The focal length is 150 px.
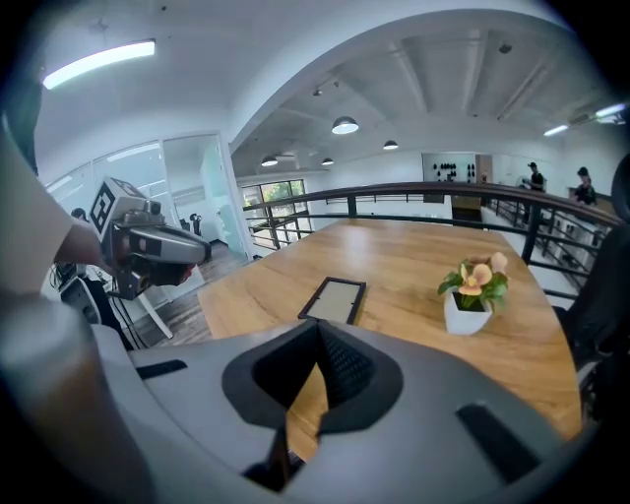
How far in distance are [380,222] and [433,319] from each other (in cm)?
70.0

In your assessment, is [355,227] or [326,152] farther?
[326,152]

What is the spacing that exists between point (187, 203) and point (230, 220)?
181.1 centimetres

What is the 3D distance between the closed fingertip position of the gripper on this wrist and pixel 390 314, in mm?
244

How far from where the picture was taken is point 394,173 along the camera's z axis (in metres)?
4.883

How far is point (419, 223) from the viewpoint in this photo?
735mm

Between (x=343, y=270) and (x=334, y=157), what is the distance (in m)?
6.374

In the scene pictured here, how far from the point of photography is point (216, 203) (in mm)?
2694

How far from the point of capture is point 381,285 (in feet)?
1.175

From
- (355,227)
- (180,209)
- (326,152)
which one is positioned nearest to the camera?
(355,227)

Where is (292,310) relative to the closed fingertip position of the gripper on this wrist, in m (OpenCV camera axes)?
(-0.048, 0.092, 0.224)

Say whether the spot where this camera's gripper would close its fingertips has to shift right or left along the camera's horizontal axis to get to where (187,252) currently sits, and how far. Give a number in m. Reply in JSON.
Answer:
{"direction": "left", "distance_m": 0.140}

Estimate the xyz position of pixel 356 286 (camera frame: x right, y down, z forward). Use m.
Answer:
(0.102, 0.097, 0.363)

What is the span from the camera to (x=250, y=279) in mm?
491

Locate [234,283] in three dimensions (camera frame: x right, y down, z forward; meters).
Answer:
(-0.290, 0.122, 0.482)

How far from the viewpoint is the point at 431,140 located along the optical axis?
11.487 ft

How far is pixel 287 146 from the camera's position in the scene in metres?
4.439

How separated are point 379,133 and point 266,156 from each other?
12.851ft

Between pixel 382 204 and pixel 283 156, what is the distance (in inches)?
162.97

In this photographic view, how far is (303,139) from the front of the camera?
4.348 metres

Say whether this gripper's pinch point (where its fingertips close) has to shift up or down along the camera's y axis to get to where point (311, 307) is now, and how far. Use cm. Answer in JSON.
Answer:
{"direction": "down", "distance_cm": 7.9}

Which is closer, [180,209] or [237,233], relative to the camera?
[237,233]

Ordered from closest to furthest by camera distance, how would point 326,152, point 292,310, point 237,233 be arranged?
point 292,310 → point 237,233 → point 326,152

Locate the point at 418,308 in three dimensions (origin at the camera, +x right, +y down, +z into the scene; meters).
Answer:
(0.216, 0.127, 0.265)

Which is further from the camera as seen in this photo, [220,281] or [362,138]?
[362,138]

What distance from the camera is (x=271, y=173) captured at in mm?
4750

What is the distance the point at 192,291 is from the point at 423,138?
718.7cm
